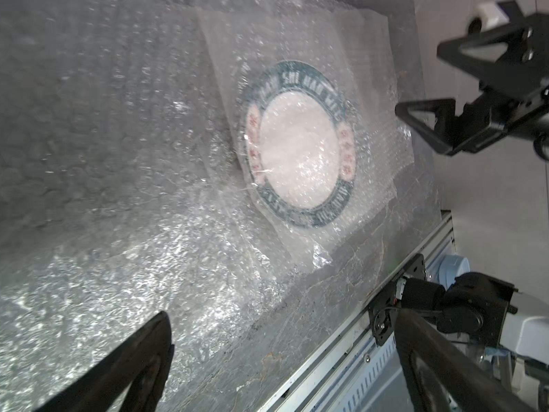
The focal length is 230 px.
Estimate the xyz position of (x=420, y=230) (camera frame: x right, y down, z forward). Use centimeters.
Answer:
(31.5, 4.8, 48.2)

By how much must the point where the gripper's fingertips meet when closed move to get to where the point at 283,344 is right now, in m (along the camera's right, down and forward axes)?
(0.007, 0.097, 0.166)

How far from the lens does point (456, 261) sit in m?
0.53

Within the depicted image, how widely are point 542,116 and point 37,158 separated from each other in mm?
383

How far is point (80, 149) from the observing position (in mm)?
162

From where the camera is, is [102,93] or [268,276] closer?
[102,93]

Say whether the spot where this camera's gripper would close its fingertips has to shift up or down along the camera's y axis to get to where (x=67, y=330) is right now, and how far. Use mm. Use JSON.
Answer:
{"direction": "down", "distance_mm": 28}

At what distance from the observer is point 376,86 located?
383mm

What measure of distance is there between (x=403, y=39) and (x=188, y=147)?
1.659ft

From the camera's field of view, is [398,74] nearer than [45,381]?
No

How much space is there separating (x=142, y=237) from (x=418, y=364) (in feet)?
0.61

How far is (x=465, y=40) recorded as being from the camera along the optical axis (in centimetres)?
17.3

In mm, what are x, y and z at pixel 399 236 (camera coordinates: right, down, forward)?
(240, 54, 428)

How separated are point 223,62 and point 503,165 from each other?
638 mm

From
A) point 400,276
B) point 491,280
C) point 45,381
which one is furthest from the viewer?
point 400,276

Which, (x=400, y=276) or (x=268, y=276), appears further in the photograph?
(x=400, y=276)

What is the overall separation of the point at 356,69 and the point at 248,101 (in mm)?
213

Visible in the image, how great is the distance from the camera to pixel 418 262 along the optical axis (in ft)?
1.49

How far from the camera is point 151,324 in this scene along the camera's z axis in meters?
0.09

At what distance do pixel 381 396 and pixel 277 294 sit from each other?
300mm

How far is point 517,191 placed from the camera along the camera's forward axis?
49.3 centimetres

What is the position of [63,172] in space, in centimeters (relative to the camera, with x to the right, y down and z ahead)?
(-13.8, -2.1, 15.7)

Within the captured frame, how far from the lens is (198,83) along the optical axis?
0.21 m

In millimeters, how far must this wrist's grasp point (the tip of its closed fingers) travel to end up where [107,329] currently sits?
147

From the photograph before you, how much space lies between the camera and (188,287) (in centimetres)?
20.2

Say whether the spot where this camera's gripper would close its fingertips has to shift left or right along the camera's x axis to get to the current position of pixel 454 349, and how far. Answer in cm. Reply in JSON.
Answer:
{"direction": "right", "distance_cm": 5.1}

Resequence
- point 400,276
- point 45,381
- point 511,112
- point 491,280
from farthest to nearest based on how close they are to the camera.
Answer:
point 400,276 → point 491,280 → point 511,112 → point 45,381
